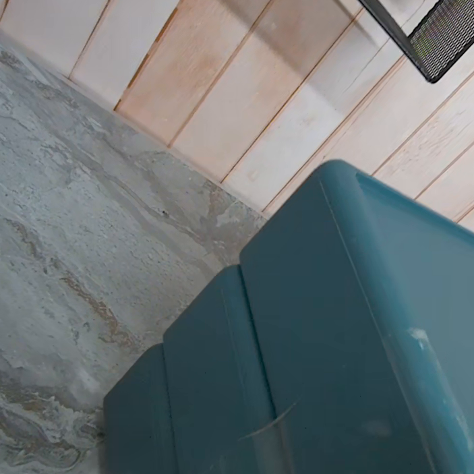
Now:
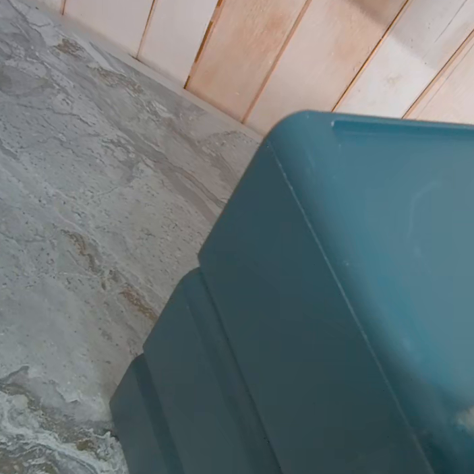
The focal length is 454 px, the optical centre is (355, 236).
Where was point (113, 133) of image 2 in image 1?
[51, 139]
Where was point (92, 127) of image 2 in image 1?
[31, 132]
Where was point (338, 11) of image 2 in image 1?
[264, 59]
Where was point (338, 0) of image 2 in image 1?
[265, 50]
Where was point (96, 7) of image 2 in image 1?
[34, 27]
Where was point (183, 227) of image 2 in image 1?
[118, 228]
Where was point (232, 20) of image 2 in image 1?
[168, 55]
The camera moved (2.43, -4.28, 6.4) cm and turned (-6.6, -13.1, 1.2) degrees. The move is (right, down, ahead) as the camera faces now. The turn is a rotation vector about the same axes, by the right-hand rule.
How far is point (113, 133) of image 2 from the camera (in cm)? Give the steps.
Same point in image 1: (51, 139)
Lens distortion: small, but non-square pixels can throw off triangulation
Depth: about 36.0 cm
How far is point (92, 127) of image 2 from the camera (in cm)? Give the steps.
Same point in image 1: (31, 132)
Lens distortion: small, but non-square pixels can throw off triangulation
Depth: about 35.2 cm
